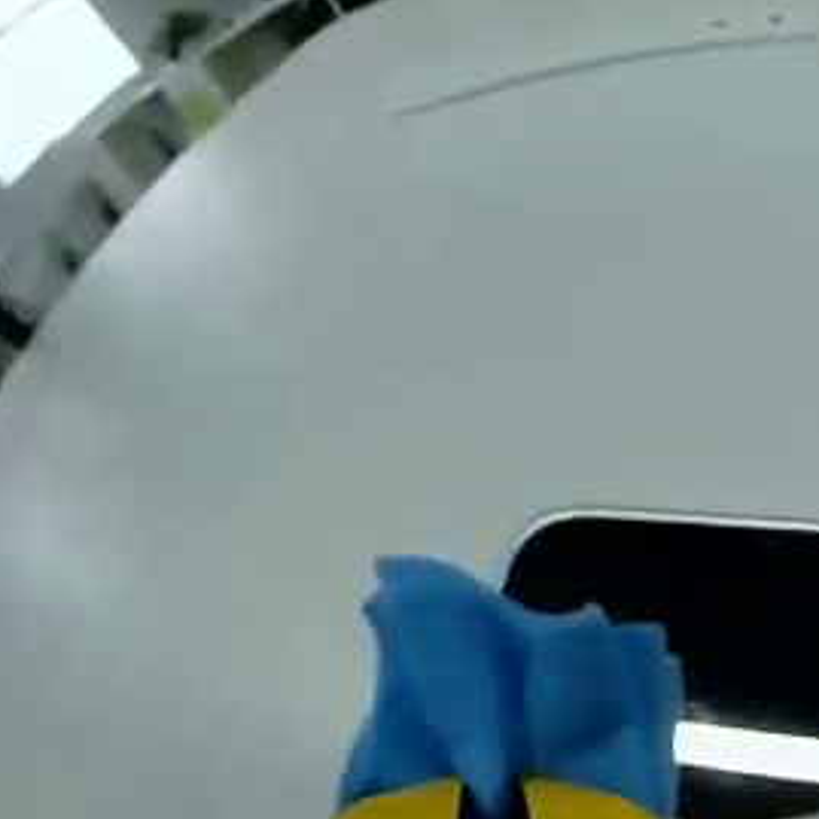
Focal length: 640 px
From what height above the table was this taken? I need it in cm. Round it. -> The camera is at 14cm.
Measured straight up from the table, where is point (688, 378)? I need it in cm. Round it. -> Its height is 0cm.
